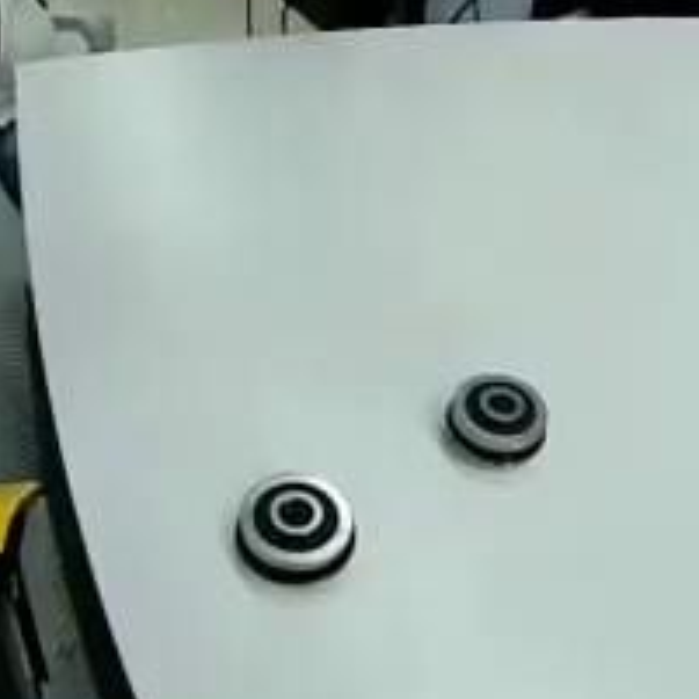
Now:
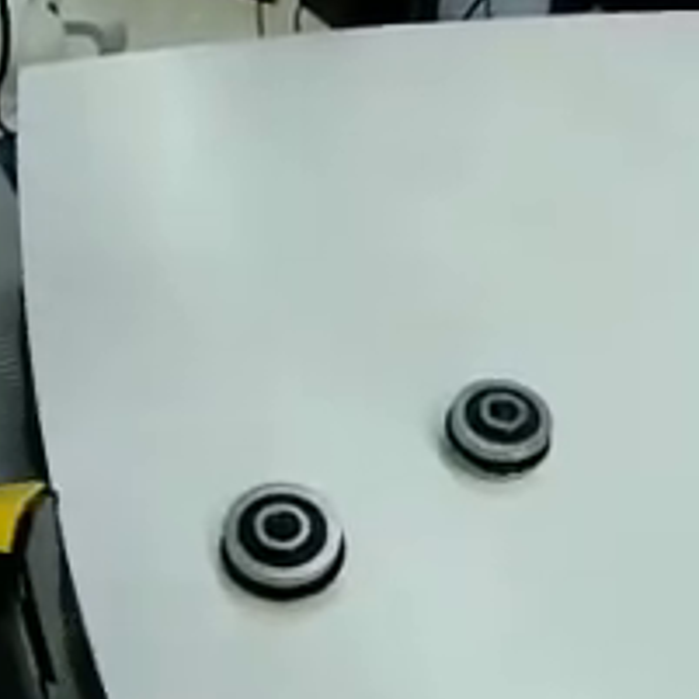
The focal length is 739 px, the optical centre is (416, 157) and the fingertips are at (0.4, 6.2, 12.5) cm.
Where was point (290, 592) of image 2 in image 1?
[303, 576]
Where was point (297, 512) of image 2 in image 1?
[309, 500]
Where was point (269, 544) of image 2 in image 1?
[283, 530]
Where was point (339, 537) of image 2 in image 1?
[349, 524]
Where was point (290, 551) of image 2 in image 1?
[303, 536]
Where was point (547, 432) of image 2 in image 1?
[543, 425]
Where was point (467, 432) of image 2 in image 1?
[468, 424]
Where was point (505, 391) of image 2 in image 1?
[503, 385]
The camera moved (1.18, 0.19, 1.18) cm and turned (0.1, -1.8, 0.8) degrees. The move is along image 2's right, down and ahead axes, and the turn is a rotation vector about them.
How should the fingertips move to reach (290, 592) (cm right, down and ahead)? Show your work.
Same point in image 1: (303, 576)
Lens distortion: too large to triangulate
Estimated depth ~ 21.3 cm
Right of the camera ~ -4.2 cm
Down from the camera ~ 14.5 cm
Offset = (right, down, depth) - fingertips = (-4.2, 14.5, 21.3) - (0.4, 6.2, 12.5) = (-4.6, 8.3, 8.8) cm
Between the fingers? no
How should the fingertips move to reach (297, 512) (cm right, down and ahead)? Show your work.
Same point in image 1: (309, 500)
Lens distortion: large, but it mostly cancels out here
With the camera's turn undone = (309, 500) rotated by (-0.1, 1.8, -0.8) degrees = (337, 502)
Shift in x = 337 - 297 = 40 px
Pixels from centre = 337 - 416 = -79 px
Depth = (focal length * move right - pixels from centre * move ahead) / shift = (739 * 1.18 - (-79) * 1.18) / 40 = (872.02 - (-93.22)) / 40 = 965.24 / 40 = 24.1 cm
Right of the camera ~ -4.3 cm
Down from the camera ~ 12.7 cm
Offset = (right, down, depth) - fingertips = (-4.3, 12.7, 24.1) - (0.4, 6.2, 12.5) = (-4.7, 6.5, 11.6) cm
Between the fingers? no
